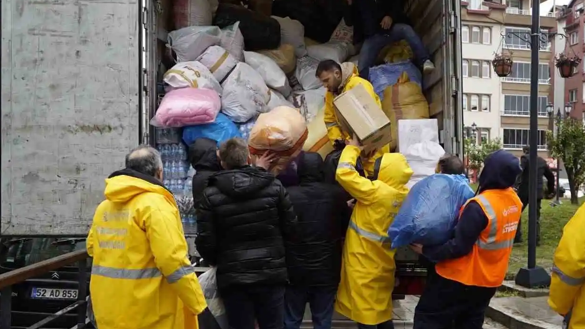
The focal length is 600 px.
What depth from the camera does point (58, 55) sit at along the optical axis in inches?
155

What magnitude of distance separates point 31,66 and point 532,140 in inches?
214

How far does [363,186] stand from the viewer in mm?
3822

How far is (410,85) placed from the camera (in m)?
5.26

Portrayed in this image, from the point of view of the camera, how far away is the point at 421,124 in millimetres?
4779

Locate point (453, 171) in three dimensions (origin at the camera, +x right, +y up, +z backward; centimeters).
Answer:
(104, -4, -381)

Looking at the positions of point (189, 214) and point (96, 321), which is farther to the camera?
point (189, 214)

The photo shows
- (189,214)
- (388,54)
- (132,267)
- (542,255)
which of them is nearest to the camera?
(132,267)

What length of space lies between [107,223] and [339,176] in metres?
1.50

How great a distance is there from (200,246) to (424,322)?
1.40 m

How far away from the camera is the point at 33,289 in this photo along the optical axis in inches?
187

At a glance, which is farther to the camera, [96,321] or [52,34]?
[52,34]

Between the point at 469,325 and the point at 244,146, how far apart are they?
5.66ft

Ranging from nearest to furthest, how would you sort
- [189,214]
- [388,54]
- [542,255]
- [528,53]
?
[189,214]
[388,54]
[542,255]
[528,53]

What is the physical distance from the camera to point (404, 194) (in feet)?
13.0

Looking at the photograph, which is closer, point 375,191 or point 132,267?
point 132,267

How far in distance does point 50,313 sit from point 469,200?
3262 millimetres

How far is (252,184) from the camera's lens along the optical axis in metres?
3.38

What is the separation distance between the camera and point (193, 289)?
9.54 ft

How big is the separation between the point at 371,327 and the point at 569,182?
1695 cm

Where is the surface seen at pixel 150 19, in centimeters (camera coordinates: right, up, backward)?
(-108, 111, -465)

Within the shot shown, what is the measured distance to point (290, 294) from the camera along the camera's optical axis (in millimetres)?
4060

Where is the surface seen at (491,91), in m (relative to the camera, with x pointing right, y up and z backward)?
(14.61, 5.35, -43.55)
